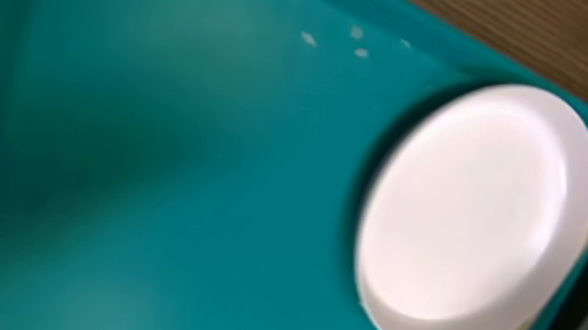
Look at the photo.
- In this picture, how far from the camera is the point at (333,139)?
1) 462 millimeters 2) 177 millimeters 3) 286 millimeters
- 3) 286 millimeters
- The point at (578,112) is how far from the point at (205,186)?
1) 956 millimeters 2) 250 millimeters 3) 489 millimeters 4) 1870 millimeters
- 2) 250 millimeters
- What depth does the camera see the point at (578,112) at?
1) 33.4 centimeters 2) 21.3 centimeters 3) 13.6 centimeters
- 1) 33.4 centimeters
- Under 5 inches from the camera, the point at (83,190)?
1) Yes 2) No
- 2) No
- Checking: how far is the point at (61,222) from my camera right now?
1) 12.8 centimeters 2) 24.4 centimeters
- 2) 24.4 centimeters
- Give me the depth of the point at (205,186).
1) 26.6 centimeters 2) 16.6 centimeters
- 1) 26.6 centimeters
